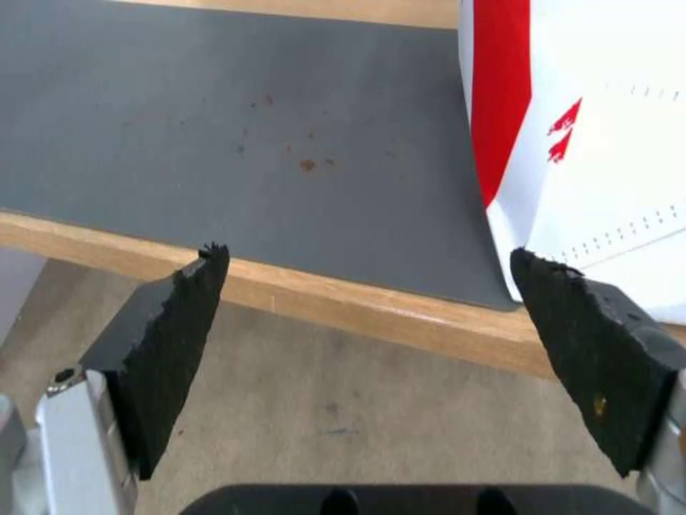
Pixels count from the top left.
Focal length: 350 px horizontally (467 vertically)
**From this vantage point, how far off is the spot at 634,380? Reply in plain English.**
Along the camera's viewing axis, the spot at 634,380 is 8.2cm out.

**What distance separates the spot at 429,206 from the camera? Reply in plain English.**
By my estimate, the spot at 429,206 is 29.3cm from the camera.

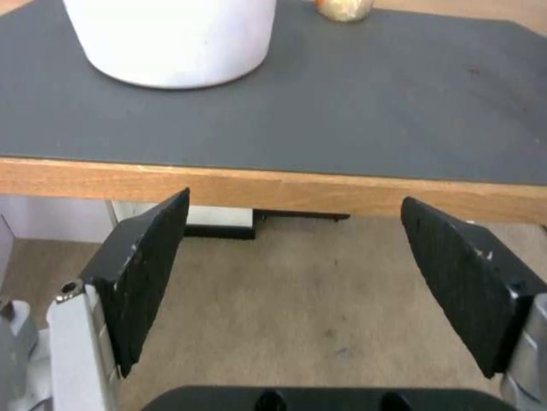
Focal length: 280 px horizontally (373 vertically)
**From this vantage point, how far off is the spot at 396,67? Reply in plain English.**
Along the camera's viewing axis, the spot at 396,67 is 32.3cm out.

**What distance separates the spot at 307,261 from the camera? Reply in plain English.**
By my estimate, the spot at 307,261 is 110.2cm from the camera.

